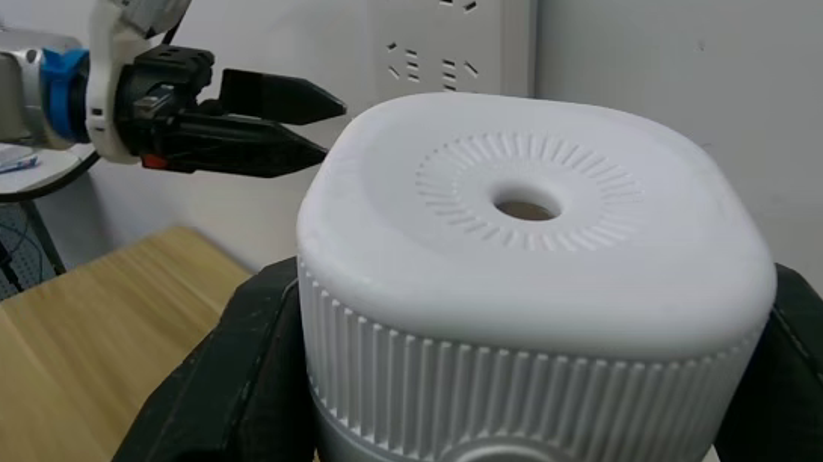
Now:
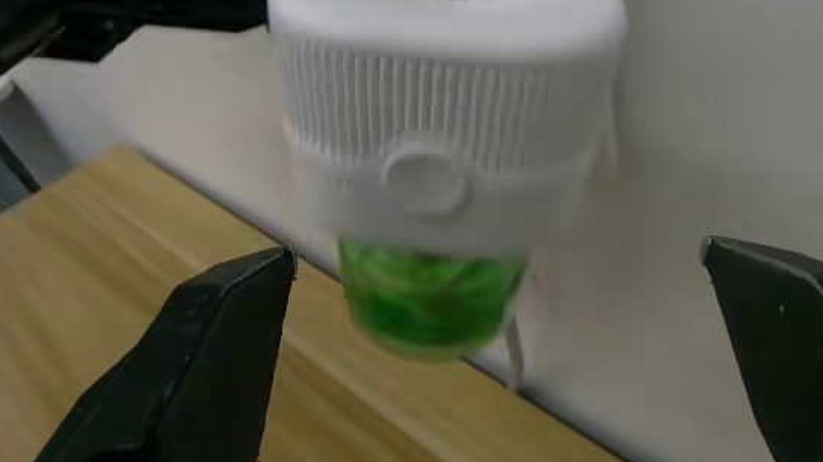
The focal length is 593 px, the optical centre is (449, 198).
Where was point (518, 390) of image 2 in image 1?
hidden
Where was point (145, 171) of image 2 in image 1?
[199, 248]
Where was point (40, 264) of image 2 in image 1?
[94, 316]
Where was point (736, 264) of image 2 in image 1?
on the gripper
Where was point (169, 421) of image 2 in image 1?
on the gripper
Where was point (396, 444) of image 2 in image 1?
out of view
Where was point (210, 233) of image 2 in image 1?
hidden
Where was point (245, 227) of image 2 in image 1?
hidden
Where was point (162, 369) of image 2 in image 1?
on the gripper
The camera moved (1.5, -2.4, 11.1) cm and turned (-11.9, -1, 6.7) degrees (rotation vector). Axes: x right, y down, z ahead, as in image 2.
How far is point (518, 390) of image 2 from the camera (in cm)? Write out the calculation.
Match in image 1: hidden, so can't triangulate
Estimated depth ≈ 36.0 cm
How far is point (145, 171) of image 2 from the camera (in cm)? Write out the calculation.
Match in image 1: (199, 248)
Lens distortion: small
Corrected for the turn = (199, 248) rotated by (11.9, 1, -6.7) degrees = (212, 153)
Shift in x = 212 − 145 = 67 px
Pixels from centre = 212 − 449 = -237 px
Depth = (focal length × move right − pixels from centre × move ahead) / shift = (593 × 1.5 − (-237) × 11.1) / 67 = (889.5 − (-2630.7)) / 67 = 3520.2 / 67 = 52.5 cm
